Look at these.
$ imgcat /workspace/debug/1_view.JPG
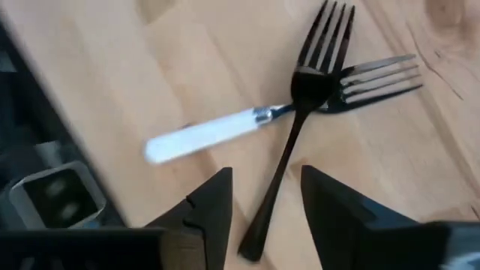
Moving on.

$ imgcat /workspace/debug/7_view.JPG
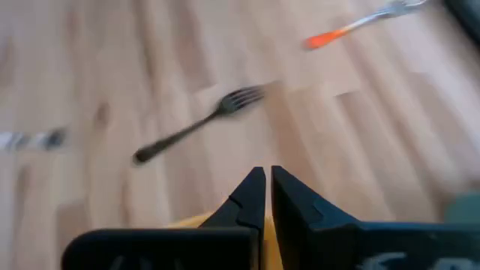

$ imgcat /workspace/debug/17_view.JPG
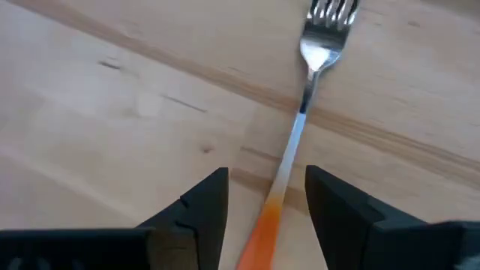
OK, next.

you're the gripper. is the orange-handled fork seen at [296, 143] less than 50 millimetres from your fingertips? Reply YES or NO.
YES
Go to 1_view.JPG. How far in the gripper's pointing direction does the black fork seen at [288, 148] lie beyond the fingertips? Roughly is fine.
43 millimetres
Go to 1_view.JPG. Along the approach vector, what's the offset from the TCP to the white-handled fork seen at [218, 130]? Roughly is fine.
54 millimetres
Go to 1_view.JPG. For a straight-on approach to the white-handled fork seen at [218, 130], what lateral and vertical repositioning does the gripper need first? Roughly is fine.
28 millimetres left / 3 millimetres up
